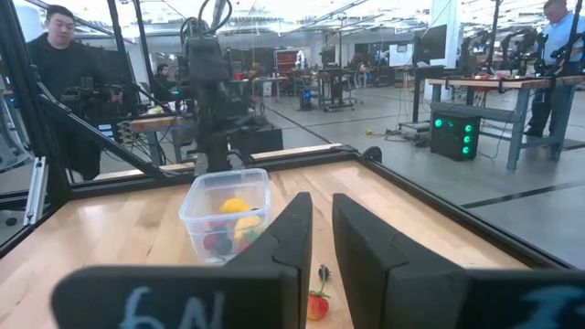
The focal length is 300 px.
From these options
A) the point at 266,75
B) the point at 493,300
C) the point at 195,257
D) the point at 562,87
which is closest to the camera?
the point at 493,300

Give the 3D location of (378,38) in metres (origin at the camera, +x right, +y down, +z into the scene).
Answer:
(1.388, -1.974, 4.666)

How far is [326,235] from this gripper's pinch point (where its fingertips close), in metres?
0.387

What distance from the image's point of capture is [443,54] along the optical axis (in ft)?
10.957

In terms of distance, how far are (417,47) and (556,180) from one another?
78.05 inches

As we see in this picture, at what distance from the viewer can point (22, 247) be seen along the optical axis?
493 mm

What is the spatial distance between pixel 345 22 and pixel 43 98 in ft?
15.436

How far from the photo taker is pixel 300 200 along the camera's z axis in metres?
0.098

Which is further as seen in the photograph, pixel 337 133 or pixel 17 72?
pixel 337 133

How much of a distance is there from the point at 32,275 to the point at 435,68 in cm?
379.9

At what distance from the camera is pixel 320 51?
4.707 metres

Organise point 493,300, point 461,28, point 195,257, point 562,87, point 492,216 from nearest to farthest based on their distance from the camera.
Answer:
point 493,300, point 195,257, point 492,216, point 562,87, point 461,28

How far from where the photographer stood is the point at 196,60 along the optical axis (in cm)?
50.1

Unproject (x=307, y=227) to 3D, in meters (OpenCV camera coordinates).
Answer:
(0.004, 0.017, 0.078)

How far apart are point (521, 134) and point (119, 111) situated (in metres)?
3.411

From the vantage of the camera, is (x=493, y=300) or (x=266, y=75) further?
(x=266, y=75)

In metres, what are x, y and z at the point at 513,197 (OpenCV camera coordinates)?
(1.713, 0.260, 2.266)

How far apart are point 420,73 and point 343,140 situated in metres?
1.184

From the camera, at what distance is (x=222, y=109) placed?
52.5 centimetres

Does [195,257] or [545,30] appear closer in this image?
[195,257]

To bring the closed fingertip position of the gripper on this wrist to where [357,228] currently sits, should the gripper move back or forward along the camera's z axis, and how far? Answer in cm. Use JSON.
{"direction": "back", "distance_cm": 3.1}

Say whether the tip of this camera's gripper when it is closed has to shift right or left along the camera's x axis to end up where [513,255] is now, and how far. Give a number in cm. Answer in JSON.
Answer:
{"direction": "right", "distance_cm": 27.8}

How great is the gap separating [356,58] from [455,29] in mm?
1667

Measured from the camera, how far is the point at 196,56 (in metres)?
0.501

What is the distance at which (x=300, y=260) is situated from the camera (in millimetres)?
62

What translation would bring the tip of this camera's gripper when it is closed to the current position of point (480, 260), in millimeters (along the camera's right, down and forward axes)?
(236, 108, 274)

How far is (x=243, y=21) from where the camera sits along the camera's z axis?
14.552 feet
